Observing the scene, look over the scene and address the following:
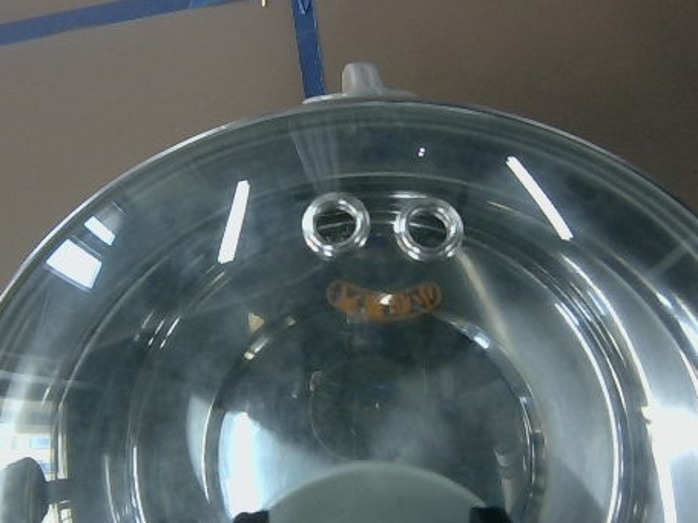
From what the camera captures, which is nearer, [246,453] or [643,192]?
[643,192]

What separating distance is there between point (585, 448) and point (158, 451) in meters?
0.15

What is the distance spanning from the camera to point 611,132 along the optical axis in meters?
0.32

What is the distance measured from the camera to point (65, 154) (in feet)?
1.07

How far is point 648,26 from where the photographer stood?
12.51 inches

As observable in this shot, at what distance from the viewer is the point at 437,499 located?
151 mm

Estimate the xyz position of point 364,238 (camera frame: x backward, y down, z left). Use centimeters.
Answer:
(-23.2, -0.7, -0.5)

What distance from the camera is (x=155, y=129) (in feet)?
1.06

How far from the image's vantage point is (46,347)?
203 mm

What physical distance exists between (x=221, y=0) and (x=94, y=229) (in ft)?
0.57

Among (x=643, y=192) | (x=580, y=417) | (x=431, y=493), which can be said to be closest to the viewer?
(x=431, y=493)

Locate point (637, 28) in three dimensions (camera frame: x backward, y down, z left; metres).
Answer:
(-0.318, -0.102, -0.126)

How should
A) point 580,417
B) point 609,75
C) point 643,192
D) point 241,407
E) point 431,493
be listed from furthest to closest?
point 609,75
point 241,407
point 580,417
point 643,192
point 431,493

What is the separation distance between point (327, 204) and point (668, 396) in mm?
118

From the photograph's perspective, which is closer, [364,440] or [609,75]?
[364,440]

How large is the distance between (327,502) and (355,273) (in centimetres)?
10.9

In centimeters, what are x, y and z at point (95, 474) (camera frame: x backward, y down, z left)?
(-22.8, 7.0, 8.3)

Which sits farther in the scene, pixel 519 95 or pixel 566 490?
pixel 519 95

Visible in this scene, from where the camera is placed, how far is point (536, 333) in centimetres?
24.6

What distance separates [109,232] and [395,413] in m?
0.13

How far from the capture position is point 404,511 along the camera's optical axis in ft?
0.49

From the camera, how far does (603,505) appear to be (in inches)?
9.47

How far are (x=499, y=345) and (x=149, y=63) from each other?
0.20 metres
